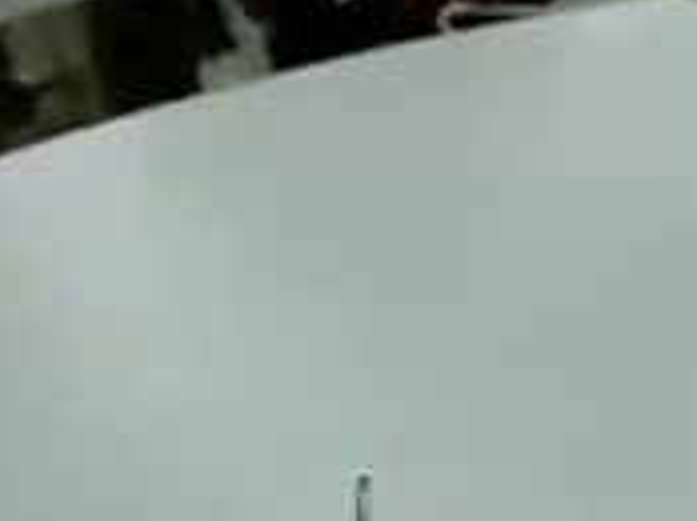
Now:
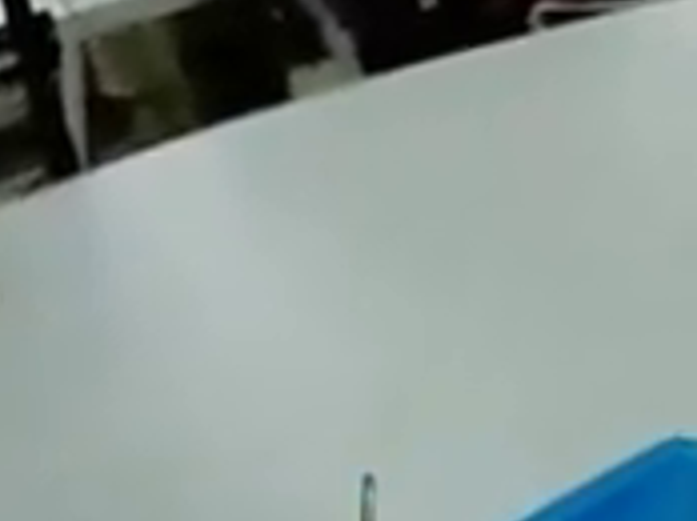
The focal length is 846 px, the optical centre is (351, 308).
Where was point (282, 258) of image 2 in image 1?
[94, 285]
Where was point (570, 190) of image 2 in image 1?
[401, 221]
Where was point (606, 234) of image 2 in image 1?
[426, 273]
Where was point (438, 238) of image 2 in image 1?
[252, 270]
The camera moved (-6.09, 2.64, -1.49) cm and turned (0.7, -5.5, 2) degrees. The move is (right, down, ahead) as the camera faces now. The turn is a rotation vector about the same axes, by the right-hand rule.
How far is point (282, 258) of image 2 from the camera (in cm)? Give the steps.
Same point in image 1: (94, 285)
Lens distortion: too large to triangulate
Depth by eye ≈ 49.7 cm
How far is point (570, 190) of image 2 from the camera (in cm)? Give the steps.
Same point in image 1: (401, 221)
Lens distortion: too large to triangulate
Depth by eye ≈ 51.6 cm
